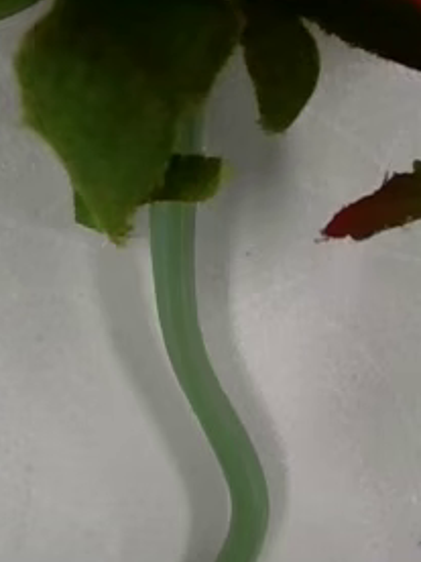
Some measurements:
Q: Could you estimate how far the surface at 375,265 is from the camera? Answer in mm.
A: 98 mm
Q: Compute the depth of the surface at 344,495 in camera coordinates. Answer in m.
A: 0.102 m
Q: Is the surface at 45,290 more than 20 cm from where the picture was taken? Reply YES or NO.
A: NO
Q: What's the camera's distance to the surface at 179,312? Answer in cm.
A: 9.5 cm
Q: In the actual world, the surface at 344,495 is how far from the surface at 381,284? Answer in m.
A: 0.028 m
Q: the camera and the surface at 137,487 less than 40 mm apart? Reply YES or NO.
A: NO
